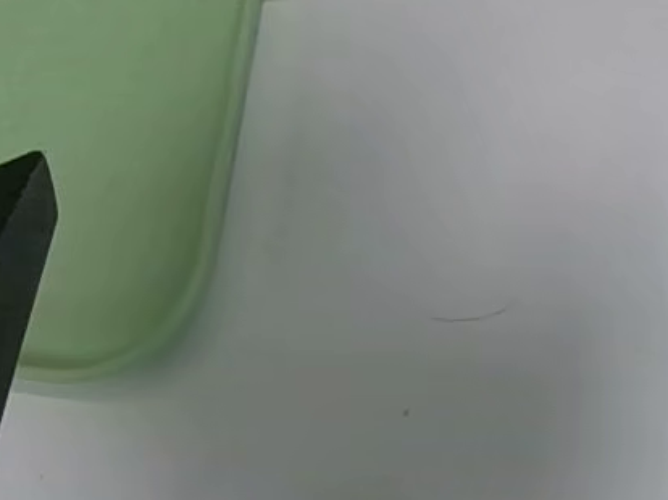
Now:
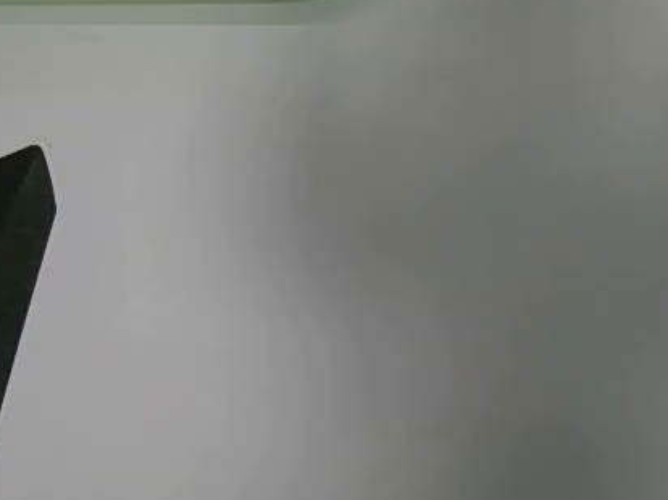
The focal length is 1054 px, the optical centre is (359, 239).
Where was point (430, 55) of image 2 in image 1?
[211, 449]
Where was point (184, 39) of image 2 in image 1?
out of view
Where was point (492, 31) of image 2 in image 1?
[276, 431]
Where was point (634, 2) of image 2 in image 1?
[414, 419]
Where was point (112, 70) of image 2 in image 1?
out of view
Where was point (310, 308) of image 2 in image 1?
out of view
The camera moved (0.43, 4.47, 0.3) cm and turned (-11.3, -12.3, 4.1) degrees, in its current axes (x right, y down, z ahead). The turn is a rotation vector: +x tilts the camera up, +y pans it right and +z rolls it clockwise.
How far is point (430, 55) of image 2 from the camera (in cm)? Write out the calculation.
Match in image 1: (211, 449)
Lens distortion: small
Without the rotation = (211, 449) rotated by (11.3, 12.3, -4.1) degrees = (447, 239)
Disparity in y = 239 - 55 = 184 px
Pixels from centre = 239 - 239 = 0 px
Depth = (focal length * move down - pixels from centre * move ahead) / disparity = (1054 * 4.47 - 0 * 0.3) / 184 = (4711.38 - 0) / 184 = 4711.38 / 184 = 25.6 cm
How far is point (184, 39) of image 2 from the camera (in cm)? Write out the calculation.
Match in image 1: out of view, so can't triangulate
Estimated depth ~ 28.1 cm
